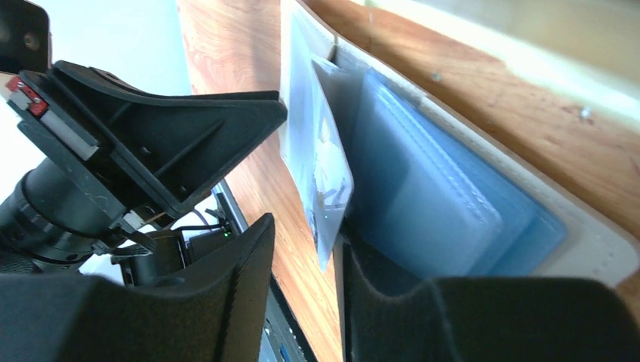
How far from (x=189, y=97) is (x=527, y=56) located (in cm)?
16.5

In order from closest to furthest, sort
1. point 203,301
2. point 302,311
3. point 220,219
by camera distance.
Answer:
point 203,301 < point 302,311 < point 220,219

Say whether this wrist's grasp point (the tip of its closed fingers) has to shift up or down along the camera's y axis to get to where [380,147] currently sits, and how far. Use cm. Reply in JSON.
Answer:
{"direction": "up", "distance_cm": 3.0}

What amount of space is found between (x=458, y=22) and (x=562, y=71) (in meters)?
0.03

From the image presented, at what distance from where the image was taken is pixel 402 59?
0.10 m

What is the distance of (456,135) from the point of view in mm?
87

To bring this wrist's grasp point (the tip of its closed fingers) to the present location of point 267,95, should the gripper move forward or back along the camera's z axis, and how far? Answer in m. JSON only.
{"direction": "forward", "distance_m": 0.044}

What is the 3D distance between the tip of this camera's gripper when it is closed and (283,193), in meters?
0.10

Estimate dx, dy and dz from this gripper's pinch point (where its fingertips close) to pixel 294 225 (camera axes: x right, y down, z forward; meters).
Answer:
(-0.010, 0.015, 0.092)

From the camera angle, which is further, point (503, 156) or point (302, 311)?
point (302, 311)

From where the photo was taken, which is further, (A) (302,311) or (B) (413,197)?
(A) (302,311)

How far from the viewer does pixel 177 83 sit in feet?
2.00

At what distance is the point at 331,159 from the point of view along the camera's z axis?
116mm

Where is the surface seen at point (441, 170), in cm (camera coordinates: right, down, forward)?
(3.3, -0.2, 8.7)

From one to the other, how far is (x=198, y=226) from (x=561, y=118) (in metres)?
0.47

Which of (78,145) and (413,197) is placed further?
(78,145)

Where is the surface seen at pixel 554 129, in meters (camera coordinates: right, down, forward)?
(0.051, -0.011, 0.069)

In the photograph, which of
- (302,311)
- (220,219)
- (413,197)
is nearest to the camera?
(413,197)

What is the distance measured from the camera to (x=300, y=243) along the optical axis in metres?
0.24

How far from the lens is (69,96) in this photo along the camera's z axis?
0.17 meters

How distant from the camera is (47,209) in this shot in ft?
0.58

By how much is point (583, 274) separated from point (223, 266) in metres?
0.08

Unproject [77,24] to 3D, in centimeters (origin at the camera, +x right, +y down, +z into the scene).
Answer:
(-37.1, -24.0, 49.8)

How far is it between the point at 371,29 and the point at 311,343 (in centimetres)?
25.3

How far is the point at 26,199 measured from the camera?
17.7 centimetres

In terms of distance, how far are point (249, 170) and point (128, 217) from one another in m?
0.17

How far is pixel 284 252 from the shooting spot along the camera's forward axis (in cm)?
28.7
